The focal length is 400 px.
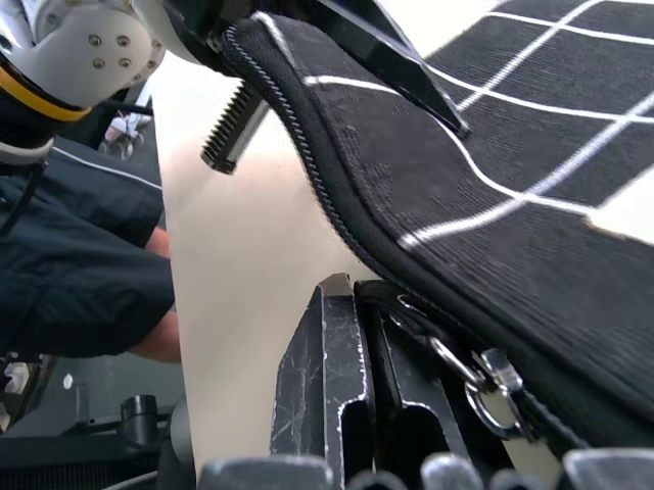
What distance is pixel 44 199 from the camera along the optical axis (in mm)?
644

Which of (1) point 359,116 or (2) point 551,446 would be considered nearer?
(2) point 551,446

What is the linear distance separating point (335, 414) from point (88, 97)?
0.635ft

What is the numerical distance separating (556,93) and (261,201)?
0.452 feet

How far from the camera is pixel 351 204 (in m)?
0.069

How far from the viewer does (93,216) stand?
2.235 feet

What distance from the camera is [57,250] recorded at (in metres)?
0.613

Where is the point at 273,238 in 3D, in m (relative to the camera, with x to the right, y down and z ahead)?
(-0.023, -0.003, 0.191)

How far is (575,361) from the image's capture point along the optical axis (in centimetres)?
5.8

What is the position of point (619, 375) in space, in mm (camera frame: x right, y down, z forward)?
(45, 20, 61)

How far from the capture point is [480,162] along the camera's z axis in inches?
3.92

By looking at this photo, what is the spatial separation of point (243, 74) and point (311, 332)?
5.6 centimetres

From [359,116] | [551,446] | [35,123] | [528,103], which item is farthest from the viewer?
[35,123]

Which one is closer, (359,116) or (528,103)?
(359,116)

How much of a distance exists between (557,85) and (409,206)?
7.4cm

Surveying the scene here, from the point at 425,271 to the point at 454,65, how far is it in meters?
0.098

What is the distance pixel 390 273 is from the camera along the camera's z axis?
0.223ft

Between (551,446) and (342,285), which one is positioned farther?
(342,285)

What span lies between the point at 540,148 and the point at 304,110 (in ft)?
0.205

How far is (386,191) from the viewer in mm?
71

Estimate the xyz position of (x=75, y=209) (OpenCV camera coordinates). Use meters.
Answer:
(-0.413, -0.059, 0.666)

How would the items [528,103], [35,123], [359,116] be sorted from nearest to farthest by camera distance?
1. [359,116]
2. [528,103]
3. [35,123]

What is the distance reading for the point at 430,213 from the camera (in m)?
0.072
